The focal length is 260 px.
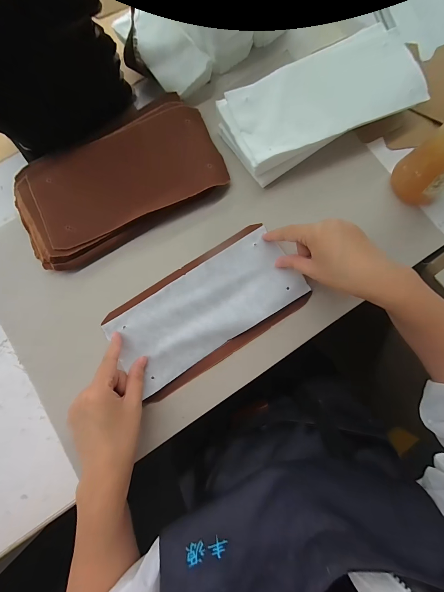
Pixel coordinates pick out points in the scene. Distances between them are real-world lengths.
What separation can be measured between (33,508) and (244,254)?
397 millimetres

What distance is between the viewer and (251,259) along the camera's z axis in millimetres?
353

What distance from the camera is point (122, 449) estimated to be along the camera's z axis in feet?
0.870

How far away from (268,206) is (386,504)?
35.2 cm

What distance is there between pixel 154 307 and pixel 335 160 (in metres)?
0.321

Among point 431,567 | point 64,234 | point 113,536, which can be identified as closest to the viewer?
point 431,567

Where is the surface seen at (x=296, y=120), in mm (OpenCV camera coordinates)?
(96, -227, 339)

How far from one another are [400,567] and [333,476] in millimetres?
102

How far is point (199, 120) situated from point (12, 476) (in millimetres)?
511

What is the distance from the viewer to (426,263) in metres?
0.366

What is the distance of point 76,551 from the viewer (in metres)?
0.267

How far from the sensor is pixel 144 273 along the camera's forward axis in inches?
15.13

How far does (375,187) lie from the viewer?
359 millimetres

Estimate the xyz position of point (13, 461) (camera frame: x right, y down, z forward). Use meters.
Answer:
(-0.253, 0.201, 0.318)

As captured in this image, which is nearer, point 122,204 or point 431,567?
point 431,567

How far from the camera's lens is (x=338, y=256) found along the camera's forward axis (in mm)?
268

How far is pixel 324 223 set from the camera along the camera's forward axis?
0.921 ft

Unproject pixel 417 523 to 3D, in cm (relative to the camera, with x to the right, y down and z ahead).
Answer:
(15.9, 18.5, 21.4)

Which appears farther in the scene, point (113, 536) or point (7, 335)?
point (7, 335)

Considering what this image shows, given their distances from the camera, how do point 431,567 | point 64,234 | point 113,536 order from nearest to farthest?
1. point 431,567
2. point 113,536
3. point 64,234

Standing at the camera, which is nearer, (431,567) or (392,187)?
(431,567)

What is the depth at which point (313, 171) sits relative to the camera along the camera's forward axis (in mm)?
367

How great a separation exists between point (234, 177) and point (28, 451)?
0.438 metres
